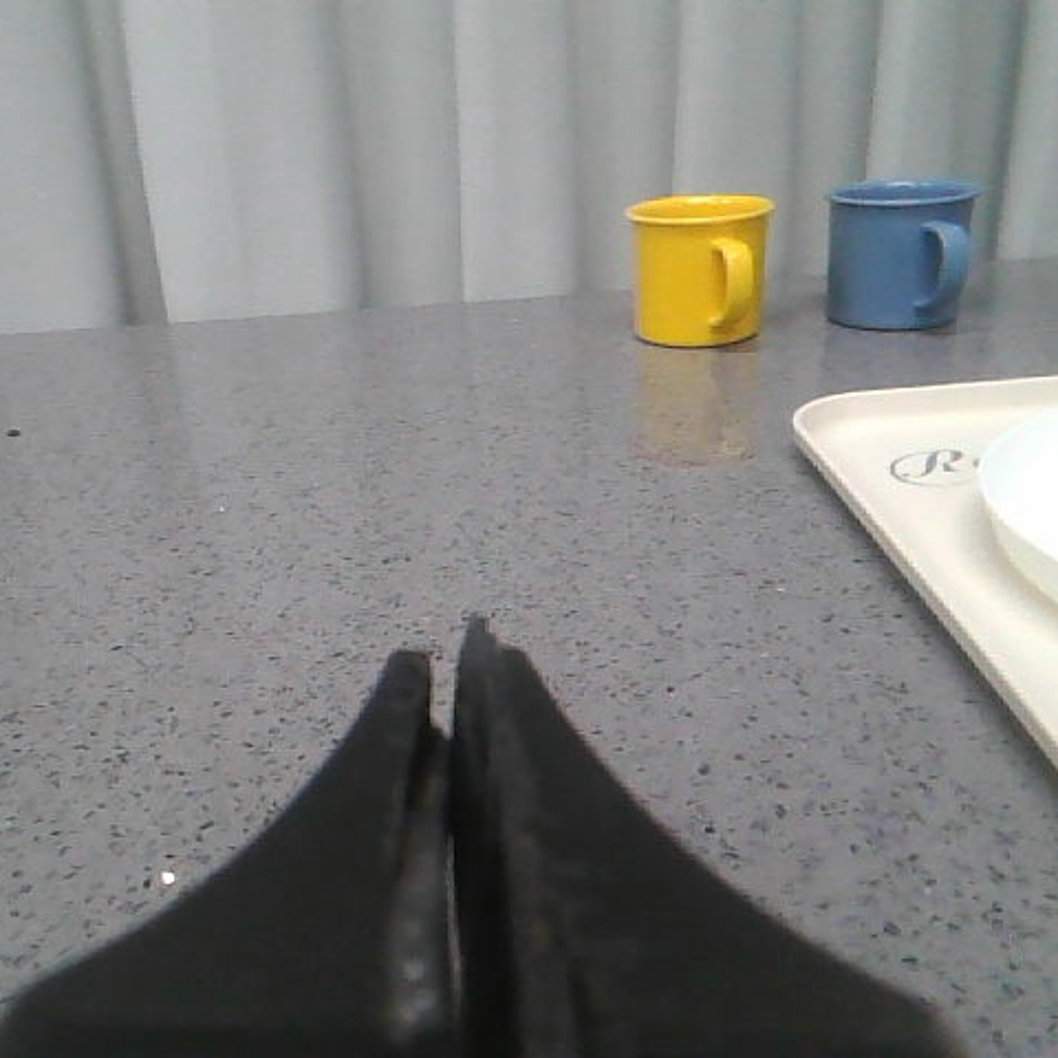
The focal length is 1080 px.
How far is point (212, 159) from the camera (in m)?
0.690
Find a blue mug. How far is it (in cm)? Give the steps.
Position in the image: (898, 232)
Edges: (830, 252), (969, 255)
Size in pixels = √((969 − 830)² + (255 − 252)²) = 139 px
Real size ≈ 6.9 cm
Distance from the camera = focal length × real size / size in pixels = 1080 × 6.9 / 139 = 53.6 cm
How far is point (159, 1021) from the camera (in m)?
0.054
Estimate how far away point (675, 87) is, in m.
0.695
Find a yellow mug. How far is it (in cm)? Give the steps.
Position in the image: (697, 296)
Edges: (635, 270), (763, 270)
Size in pixels = 763 − 635 = 128 px
Real size ≈ 6.7 cm
Distance from the camera = focal length × real size / size in pixels = 1080 × 6.7 / 128 = 56.5 cm
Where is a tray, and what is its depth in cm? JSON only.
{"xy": [898, 450], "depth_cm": 41.1}
